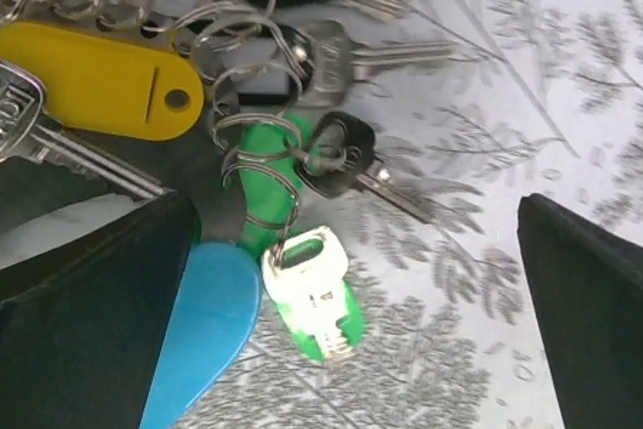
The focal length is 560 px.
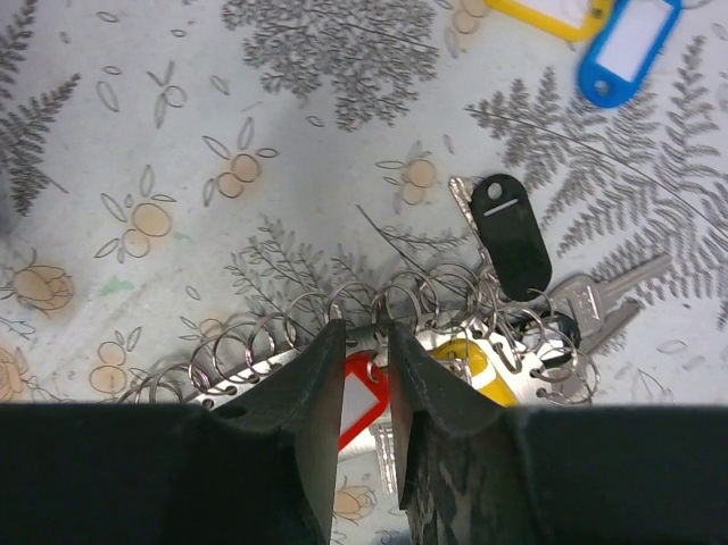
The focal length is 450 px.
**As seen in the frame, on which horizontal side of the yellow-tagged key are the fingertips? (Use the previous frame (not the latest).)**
right

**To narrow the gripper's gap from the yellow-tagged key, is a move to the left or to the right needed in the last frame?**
right

